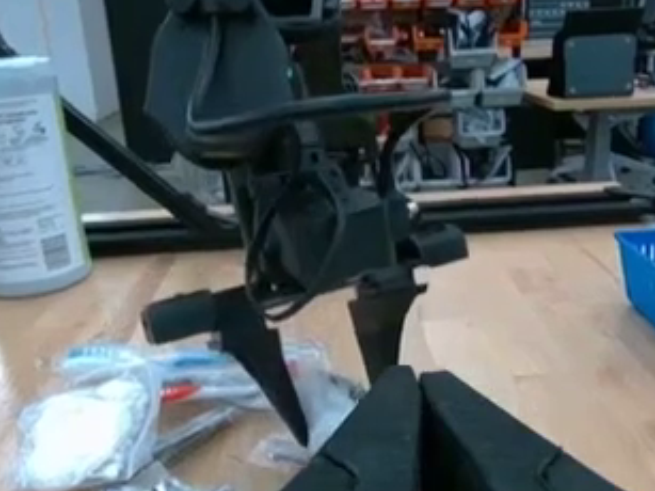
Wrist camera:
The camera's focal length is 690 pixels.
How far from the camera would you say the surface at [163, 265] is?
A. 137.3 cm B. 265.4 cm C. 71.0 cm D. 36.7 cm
C.
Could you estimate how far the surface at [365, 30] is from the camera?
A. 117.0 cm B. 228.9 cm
B.
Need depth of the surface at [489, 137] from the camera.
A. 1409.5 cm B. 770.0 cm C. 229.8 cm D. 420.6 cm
C.
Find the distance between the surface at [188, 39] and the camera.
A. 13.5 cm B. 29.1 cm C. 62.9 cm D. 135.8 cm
B.
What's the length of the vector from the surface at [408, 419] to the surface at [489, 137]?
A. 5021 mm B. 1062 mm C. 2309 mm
C.
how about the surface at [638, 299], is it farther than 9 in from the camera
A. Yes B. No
A.
